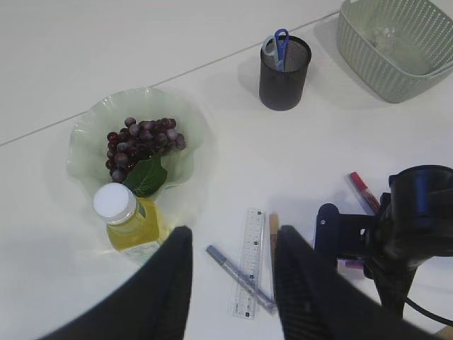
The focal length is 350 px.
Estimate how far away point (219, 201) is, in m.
0.57
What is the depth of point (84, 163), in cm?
56.9
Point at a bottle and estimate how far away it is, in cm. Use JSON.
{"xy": [128, 223], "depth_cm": 37.5}
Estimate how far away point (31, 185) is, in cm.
60.0
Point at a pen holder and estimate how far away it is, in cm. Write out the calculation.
Position in the image: (284, 73)
Opposite edges: (260, 72), (305, 74)
Apparent size = √((305 - 260)² + (74 - 72)²) = 45 px
Actual size ≈ 7.4 cm
Depth = focal length × actual size / apparent size = 350 × 7.4 / 45 = 57.6 cm
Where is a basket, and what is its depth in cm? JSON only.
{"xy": [396, 49], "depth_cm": 67.5}
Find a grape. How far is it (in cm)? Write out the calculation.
Position in the image: (142, 142)
Opposite edges: (106, 160), (175, 122)
Apparent size = √((175 - 106)² + (160 - 122)²) = 79 px
Actual size ≈ 13.3 cm
Depth = focal length × actual size / apparent size = 350 × 13.3 / 79 = 58.9 cm
